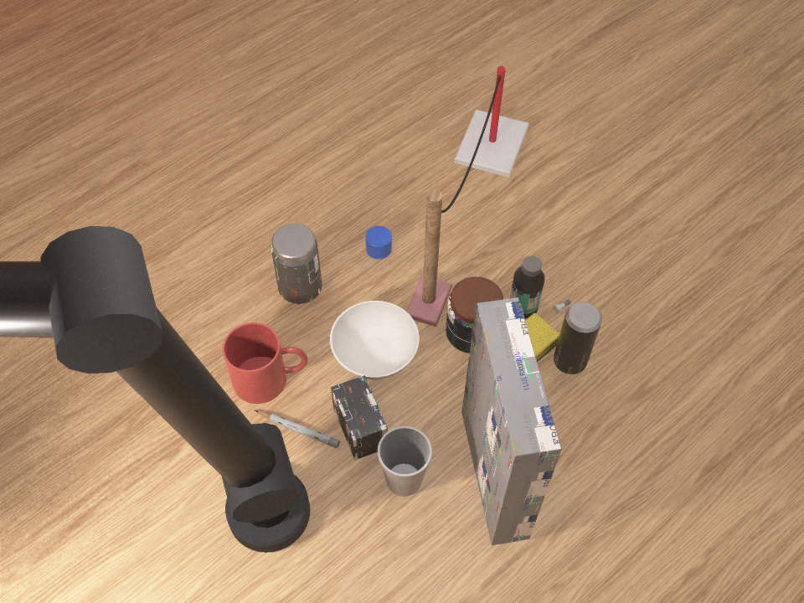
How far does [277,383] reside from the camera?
4.640 ft

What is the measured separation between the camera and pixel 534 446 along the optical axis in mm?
1067

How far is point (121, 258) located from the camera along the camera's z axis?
2.652 ft

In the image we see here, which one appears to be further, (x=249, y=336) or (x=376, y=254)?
(x=376, y=254)

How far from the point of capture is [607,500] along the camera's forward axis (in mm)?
1353

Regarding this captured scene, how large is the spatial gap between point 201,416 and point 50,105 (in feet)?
3.377

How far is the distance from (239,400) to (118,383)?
0.190m

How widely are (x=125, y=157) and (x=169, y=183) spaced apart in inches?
4.20

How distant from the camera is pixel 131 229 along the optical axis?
1.613 m

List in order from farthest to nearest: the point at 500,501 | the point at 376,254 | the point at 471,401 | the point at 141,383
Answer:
the point at 376,254, the point at 471,401, the point at 500,501, the point at 141,383

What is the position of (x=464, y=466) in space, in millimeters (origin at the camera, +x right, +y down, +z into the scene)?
(91, 242, 1379)

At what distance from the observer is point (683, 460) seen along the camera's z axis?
138.8cm

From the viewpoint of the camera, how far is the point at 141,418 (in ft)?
4.653

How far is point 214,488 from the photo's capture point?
53.47 inches

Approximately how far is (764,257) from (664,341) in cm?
25.4

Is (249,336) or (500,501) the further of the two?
(249,336)

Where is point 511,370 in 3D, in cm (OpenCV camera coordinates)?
(13.0, 8.2, 112.0)
